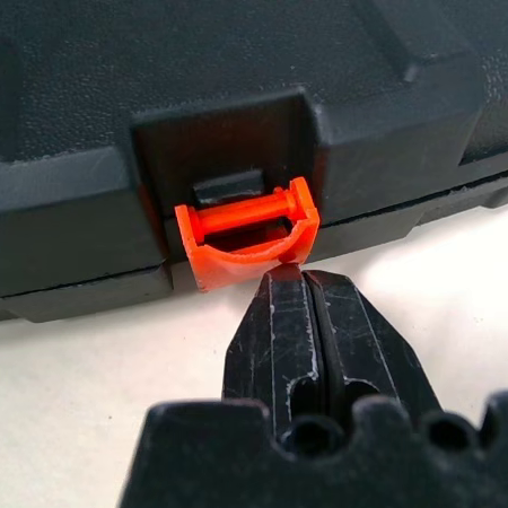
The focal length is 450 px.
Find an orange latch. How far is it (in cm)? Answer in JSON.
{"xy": [220, 264], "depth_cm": 9.7}
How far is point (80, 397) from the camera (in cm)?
12.1
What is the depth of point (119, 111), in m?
0.08
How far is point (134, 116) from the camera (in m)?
0.08
